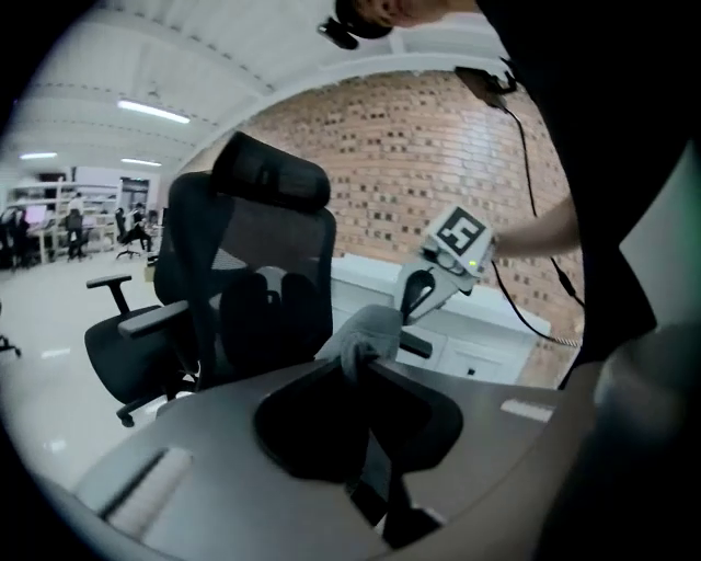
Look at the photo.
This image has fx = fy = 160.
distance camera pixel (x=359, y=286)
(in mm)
The depth is 575 mm.
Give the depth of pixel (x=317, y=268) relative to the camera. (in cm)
Around 48.0 cm.
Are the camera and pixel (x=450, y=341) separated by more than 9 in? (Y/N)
Y.
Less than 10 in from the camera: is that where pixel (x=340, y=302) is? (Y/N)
N.
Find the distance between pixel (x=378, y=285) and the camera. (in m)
Around 0.537 m.
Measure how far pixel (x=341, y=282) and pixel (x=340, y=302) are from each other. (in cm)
Roughly 8.3 cm in a straight line.
